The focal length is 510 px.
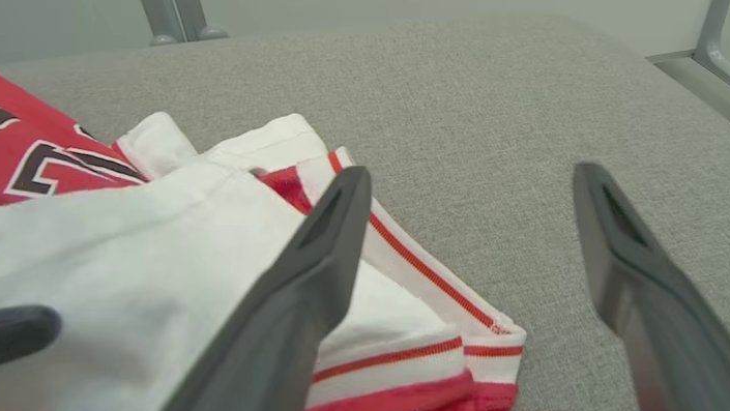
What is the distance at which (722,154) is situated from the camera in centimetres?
28.9

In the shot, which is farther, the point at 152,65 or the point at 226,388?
the point at 152,65

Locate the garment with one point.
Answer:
(101, 265)

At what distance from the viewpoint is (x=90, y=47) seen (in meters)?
0.752

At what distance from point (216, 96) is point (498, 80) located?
0.197 metres

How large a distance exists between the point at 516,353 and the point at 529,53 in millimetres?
279

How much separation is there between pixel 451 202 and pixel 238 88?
183 mm

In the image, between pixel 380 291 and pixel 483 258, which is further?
pixel 483 258

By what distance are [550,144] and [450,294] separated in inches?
5.46

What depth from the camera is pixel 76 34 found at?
2.420ft

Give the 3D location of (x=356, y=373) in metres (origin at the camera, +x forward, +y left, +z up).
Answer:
(0.186, 0.002, -0.057)

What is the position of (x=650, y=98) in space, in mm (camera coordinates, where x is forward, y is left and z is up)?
(340, -208, 76)

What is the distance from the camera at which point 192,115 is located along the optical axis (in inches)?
13.35

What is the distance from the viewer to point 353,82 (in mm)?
364

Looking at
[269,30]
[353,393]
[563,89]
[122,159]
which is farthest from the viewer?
[269,30]

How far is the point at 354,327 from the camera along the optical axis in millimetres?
185

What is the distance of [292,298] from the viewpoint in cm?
8.0

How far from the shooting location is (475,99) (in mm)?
339
